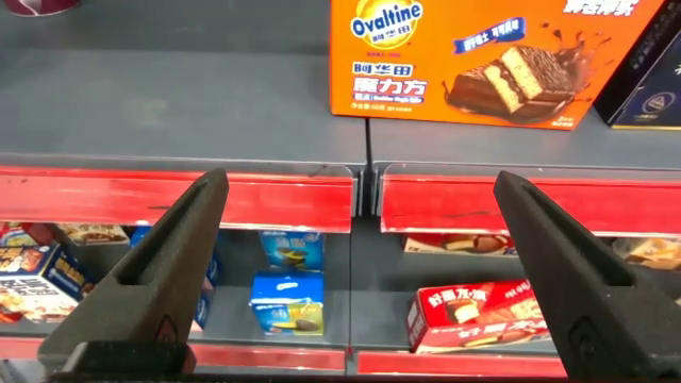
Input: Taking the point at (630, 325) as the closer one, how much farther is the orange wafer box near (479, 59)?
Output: 14.8 centimetres.
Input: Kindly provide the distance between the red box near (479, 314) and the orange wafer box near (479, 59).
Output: 37.8 centimetres.
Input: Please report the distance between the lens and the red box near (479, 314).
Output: 47.6 centimetres.
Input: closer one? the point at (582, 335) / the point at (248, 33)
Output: The point at (582, 335).
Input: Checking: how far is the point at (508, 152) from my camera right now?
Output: 23.5 centimetres.
